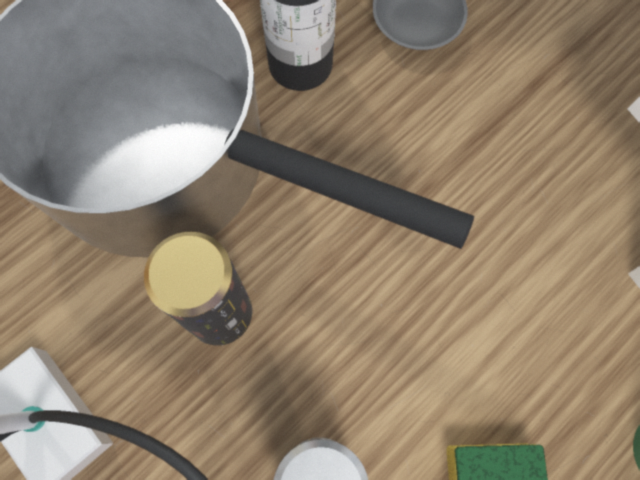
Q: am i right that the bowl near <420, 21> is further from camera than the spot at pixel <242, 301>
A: Yes
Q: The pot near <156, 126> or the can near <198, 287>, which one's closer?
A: That's the can.
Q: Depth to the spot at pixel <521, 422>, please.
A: Estimated at 46.4 cm.
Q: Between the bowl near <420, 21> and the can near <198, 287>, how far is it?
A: Around 35.8 cm.
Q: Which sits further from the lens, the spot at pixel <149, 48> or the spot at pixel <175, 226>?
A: The spot at pixel <149, 48>, by depth.
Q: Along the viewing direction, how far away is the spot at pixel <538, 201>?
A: That's 51.9 cm.
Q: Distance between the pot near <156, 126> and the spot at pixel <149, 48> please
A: The distance is about 7.3 cm.
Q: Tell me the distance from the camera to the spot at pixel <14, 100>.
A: Looks like 47.6 cm.
